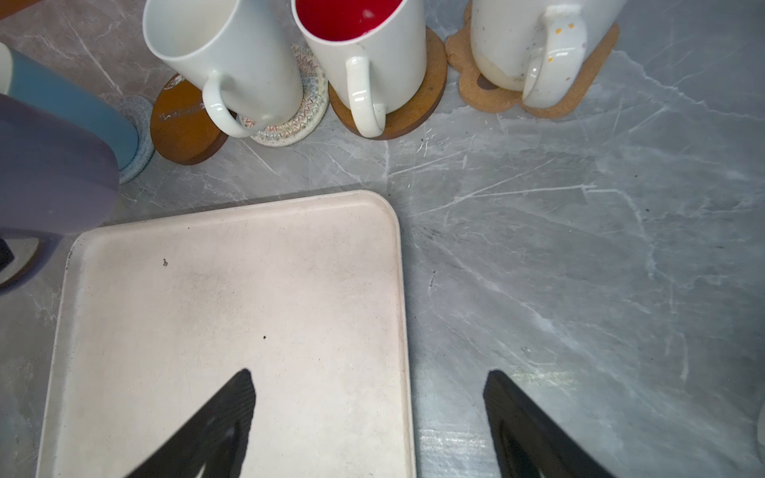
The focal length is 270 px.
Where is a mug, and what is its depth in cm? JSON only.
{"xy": [219, 40], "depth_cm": 16.8}
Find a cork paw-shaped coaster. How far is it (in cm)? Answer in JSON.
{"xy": [490, 98], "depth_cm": 22.0}
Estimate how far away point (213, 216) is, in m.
0.271
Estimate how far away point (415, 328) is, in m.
0.212
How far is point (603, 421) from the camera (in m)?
0.175
